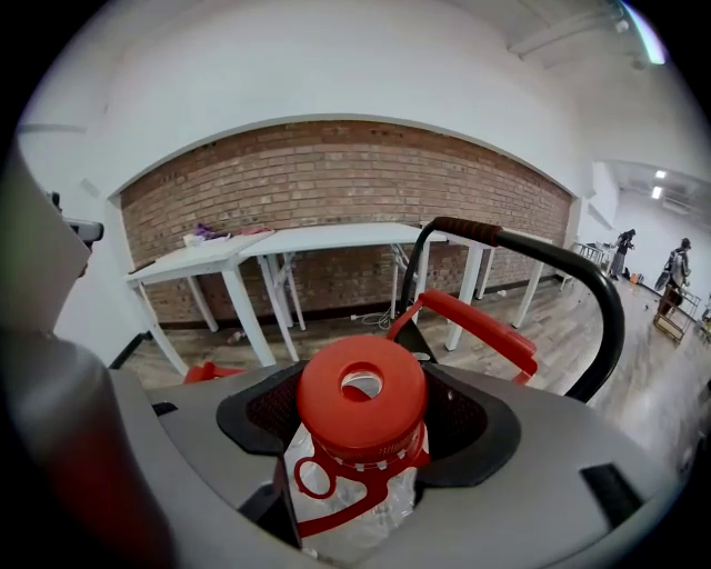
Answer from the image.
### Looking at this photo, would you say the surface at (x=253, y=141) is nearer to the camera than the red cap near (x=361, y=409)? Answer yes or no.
No.

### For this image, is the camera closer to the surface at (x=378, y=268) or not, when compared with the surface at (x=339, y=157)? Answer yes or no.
No.

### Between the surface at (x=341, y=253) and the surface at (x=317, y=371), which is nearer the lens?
The surface at (x=317, y=371).

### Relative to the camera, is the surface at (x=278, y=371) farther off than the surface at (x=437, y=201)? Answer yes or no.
No.

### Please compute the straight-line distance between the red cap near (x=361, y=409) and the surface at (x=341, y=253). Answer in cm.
Roughly 115.8 centimeters.

